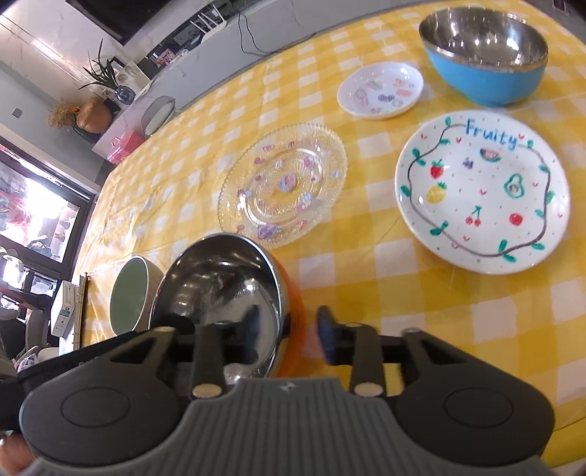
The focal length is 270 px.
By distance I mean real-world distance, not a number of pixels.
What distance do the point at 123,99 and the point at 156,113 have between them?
67.8 centimetres

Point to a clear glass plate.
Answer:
(284, 183)

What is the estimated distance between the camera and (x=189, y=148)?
0.432 metres

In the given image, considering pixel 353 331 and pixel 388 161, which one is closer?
pixel 353 331

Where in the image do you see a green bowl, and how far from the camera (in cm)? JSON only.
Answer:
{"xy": [129, 295], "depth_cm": 30.0}

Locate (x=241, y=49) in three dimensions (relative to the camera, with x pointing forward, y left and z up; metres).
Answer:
(1.325, 0.281, 1.188)

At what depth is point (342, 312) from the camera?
0.196m

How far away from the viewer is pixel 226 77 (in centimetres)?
150.7

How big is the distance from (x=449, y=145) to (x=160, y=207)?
0.402 m

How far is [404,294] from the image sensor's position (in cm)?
17.7

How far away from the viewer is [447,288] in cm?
16.2

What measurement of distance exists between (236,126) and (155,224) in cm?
19.4

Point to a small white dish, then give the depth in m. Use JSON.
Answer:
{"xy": [381, 89], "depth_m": 0.255}

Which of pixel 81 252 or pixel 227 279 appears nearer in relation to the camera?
pixel 227 279

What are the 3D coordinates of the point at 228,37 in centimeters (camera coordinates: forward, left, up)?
(124.4, 35.4, 123.2)

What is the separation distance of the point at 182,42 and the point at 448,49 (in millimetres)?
1975

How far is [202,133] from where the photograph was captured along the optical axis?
430mm

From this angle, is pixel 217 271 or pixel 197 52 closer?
pixel 217 271

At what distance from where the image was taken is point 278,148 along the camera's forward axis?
29.8 centimetres

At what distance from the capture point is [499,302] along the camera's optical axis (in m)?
0.138

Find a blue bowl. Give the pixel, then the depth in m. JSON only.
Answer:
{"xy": [483, 53], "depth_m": 0.163}
